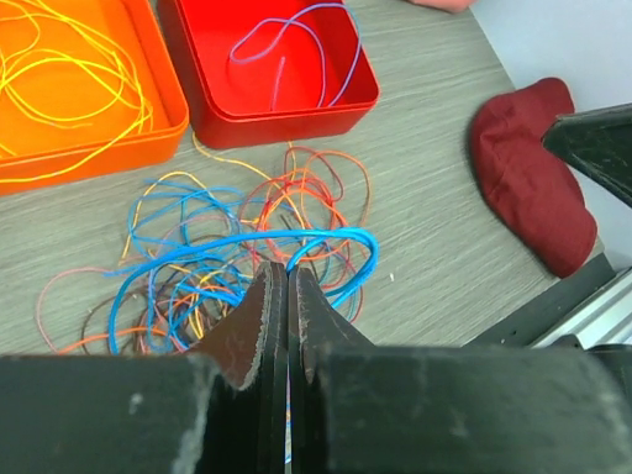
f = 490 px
1. Given 8.6in, is pixel (105, 3) nearer the camera than that?
No.
2. How far off is pixel (405, 417) from whoever took this picture (inches)? Reply in plain English.
Roughly 1.3in.
3. Calculate the distance from pixel (405, 417) to pixel (219, 333). [inches] Reply in plain English.
About 2.5in.
4. From this vantage point, how far off is pixel (219, 333) (inches)? Reply in plain English.
I'd estimate 3.6in.
5. Judging from the image, how far is pixel (151, 225) from pixel (191, 266) (inches)? Reply in plain English.
Estimated: 1.9in.
6. dist pixel (217, 138) to pixel (275, 332) (inches)? Reply in plain English.
My estimate is 14.4in.
